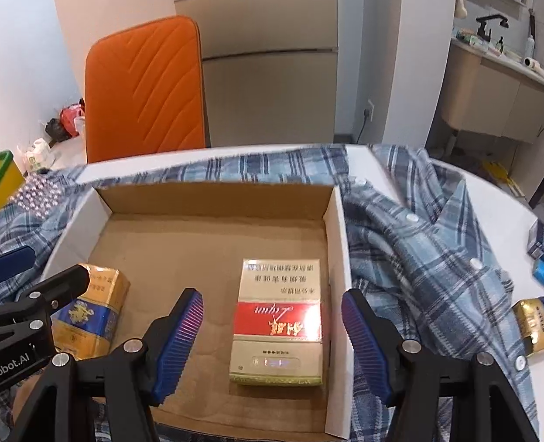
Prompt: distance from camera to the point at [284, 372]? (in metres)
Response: The point at [284, 372] sits about 0.139 m away.

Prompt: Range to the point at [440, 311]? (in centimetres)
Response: It's 14.5 cm away.

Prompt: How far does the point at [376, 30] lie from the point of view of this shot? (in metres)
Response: 0.910 m.

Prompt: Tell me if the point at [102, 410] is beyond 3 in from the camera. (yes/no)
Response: Yes

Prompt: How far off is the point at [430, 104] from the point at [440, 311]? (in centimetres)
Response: I'd say 112.4 cm.

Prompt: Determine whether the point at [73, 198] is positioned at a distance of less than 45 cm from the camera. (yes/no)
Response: Yes

